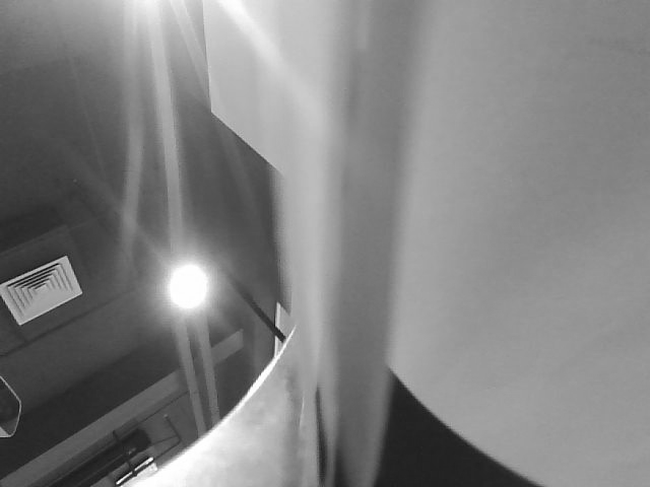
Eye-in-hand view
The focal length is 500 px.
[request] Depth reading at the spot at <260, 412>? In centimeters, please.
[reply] Around 7.6 centimeters.
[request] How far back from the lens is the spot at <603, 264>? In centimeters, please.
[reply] Around 36.2 centimeters.
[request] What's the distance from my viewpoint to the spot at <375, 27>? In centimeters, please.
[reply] Its depth is about 33.9 centimeters.
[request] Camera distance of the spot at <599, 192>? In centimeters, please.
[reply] Maybe 33.8 centimeters.
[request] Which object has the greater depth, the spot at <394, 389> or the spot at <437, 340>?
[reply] The spot at <437, 340> is further.
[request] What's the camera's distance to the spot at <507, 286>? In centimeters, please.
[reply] Its depth is about 46.9 centimeters.
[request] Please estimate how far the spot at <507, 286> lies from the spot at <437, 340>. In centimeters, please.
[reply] They're about 14.6 centimeters apart.
